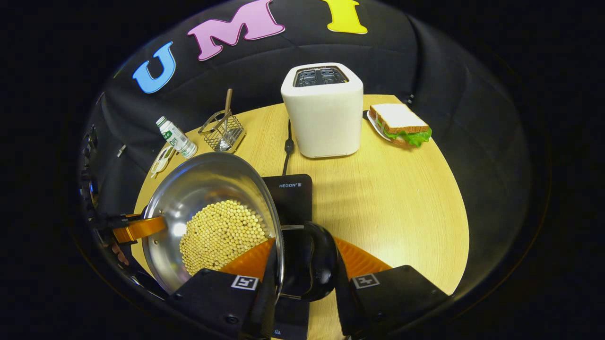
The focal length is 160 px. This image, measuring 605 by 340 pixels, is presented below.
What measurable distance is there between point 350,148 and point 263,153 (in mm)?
204

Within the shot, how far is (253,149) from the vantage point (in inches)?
14.74

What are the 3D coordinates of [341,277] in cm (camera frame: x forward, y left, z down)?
(6.8, -2.3, 7.0)

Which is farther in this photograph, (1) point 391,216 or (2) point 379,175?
(2) point 379,175

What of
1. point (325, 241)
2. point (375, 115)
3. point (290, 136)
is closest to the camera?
point (325, 241)

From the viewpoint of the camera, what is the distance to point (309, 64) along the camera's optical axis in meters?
0.27

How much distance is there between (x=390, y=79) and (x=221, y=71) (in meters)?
0.74

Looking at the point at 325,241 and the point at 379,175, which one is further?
the point at 379,175

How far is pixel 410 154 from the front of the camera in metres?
0.26

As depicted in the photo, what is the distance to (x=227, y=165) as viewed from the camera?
0.601 feet

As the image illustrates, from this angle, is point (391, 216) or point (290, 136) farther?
point (290, 136)

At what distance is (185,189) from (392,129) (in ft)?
1.30

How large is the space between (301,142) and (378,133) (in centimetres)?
18.3

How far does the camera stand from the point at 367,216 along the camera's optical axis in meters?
0.22

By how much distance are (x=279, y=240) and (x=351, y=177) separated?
0.20m

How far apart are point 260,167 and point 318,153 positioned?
137mm

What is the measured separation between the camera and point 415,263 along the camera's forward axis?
0.478 feet

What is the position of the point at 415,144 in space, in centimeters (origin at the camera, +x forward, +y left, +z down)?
(22.8, -21.4, -6.5)

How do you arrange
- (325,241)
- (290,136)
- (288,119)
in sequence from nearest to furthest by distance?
(325,241)
(290,136)
(288,119)

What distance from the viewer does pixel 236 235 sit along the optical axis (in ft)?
0.59

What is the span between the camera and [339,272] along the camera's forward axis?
0.248 ft

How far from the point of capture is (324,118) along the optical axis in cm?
20.4

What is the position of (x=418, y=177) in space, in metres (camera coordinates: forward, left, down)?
(0.227, -0.217, 0.007)
